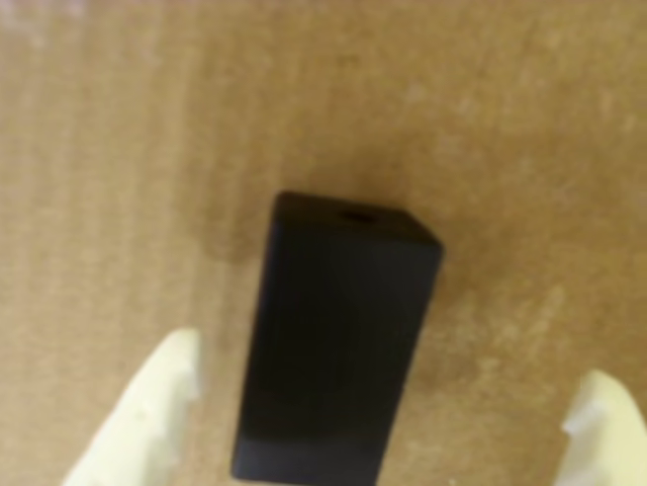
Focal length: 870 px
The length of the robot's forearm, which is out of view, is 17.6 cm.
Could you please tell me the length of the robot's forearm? 17.6 cm
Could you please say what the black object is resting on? A brown, cardboard-like surface
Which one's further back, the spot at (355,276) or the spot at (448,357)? the spot at (448,357)
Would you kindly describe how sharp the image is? The image is rather blurry, with soft edges and little fine detail.
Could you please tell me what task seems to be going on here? Reaching to grasp an object
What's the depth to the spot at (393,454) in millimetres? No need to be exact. 148 millimeters
